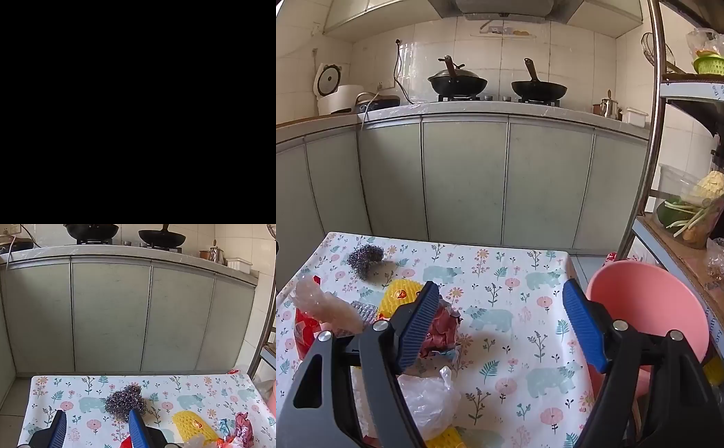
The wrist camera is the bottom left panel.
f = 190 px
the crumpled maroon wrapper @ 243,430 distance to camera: 8.3 in
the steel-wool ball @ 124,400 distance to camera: 10.6 in
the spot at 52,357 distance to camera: 38.4 in
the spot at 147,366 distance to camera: 45.4 in
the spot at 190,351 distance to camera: 46.3 in
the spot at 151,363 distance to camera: 45.1 in
